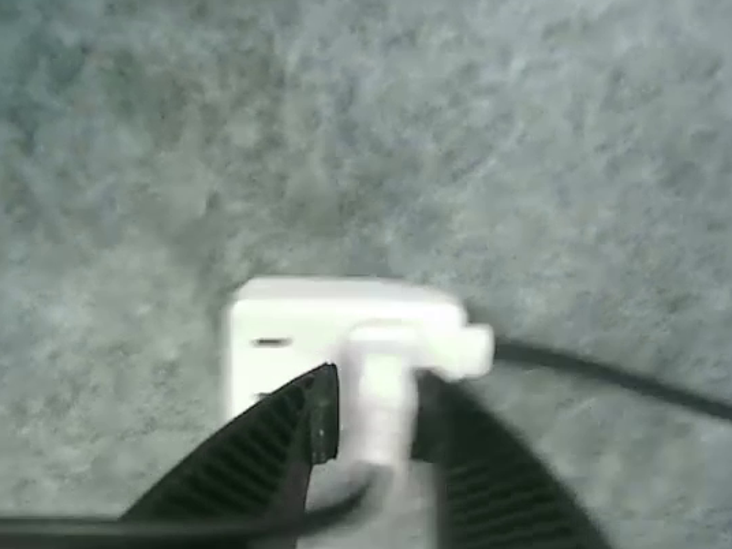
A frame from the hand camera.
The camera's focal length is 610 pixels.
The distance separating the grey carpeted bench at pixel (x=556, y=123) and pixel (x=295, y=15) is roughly 5.7 centimetres.
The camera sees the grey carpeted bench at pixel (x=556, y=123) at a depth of 12.8 centimetres.
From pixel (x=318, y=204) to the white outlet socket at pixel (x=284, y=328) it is 2.8 centimetres.
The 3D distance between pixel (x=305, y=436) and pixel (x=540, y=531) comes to 4.3 centimetres.
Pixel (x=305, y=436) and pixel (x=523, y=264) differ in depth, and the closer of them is pixel (x=305, y=436).
